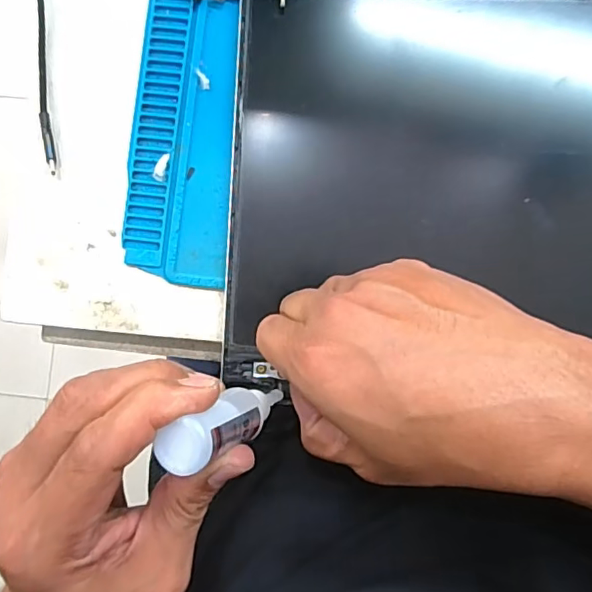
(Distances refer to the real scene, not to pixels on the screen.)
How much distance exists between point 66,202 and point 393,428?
0.723 feet

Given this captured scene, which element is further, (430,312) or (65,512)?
(430,312)

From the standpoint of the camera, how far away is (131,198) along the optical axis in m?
0.293

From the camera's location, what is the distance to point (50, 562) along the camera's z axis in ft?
0.615

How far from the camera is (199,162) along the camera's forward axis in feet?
0.967

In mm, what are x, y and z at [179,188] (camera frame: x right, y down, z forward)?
(-66, -61, 292)

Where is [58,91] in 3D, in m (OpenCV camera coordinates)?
(-0.140, -0.120, 0.298)

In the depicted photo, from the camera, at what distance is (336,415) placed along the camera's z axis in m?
0.206

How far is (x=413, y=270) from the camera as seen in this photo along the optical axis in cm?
22.8

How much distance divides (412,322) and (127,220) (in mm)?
173

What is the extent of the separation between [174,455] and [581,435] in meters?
0.144

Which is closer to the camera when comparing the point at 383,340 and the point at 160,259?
the point at 383,340

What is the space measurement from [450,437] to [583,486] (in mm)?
46

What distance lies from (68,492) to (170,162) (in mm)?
181

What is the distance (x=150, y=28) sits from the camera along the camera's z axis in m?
0.295

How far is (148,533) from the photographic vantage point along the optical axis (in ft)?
0.714

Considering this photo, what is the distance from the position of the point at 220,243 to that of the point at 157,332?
62 millimetres

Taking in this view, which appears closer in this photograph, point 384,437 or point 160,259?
point 384,437

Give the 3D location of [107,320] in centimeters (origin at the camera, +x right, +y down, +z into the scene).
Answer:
(-10.8, 1.4, 29.5)

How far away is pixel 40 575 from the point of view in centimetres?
18.7

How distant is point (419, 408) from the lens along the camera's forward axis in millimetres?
195
